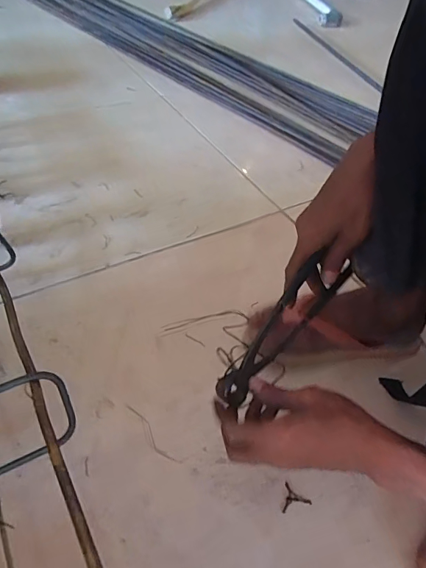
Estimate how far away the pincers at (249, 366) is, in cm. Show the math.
Edges: (350, 261), (226, 407)
Actual size ~ 18.9 cm
Apparent size = sqrt((350 - 226)**2 + (407 - 261)**2) = 192 px
Focal length ~ 420 px
Depth = focal length * actual size / apparent size = 420 * 18.9 / 192 = 41.3 cm
